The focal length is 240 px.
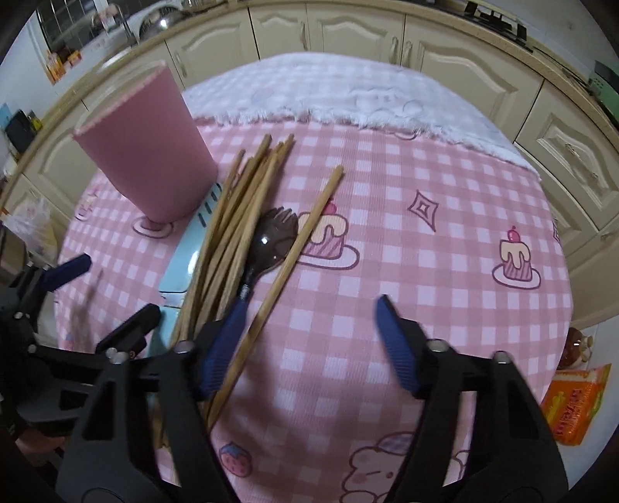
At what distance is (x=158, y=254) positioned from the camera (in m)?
0.162

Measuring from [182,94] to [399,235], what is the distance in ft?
1.244

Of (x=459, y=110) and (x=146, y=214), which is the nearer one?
(x=146, y=214)

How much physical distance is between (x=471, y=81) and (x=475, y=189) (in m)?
0.540

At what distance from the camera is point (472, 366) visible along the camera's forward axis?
6.4cm

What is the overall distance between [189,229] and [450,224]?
0.193m

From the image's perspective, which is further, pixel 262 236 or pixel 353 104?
pixel 353 104

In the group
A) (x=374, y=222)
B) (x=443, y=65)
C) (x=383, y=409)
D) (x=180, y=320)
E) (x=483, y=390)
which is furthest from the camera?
(x=443, y=65)

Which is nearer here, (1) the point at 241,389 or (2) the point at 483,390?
(2) the point at 483,390

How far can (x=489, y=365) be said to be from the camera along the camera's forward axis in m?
0.062

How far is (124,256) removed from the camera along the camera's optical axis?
0.537ft

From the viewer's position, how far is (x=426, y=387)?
0.202 ft

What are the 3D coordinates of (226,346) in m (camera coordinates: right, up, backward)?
(-0.034, -0.043, -0.084)

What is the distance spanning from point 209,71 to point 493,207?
4.031 ft

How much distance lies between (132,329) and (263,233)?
0.107m

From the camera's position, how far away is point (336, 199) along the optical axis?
0.553 ft

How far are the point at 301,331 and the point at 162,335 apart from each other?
9.7 centimetres

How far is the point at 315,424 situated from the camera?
102mm

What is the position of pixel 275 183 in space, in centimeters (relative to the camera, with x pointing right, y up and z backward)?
(-2.8, 4.2, -18.0)

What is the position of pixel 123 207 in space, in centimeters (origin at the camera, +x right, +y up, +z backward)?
(-19.5, 3.2, -19.1)

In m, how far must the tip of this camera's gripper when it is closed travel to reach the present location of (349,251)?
0.042

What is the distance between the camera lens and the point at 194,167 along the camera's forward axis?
15.9 cm

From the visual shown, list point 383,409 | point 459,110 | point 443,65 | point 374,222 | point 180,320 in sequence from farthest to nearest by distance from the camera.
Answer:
point 443,65 > point 459,110 > point 374,222 > point 180,320 > point 383,409

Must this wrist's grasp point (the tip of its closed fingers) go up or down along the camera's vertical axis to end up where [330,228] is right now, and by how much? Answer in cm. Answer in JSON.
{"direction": "up", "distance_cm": 4.3}

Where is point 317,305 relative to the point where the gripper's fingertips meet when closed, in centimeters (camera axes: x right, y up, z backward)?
(0.2, -0.3, -0.6)

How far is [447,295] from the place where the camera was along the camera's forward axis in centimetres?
12.9

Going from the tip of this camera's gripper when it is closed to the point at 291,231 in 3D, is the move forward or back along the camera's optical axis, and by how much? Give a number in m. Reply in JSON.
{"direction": "forward", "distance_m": 0.030}
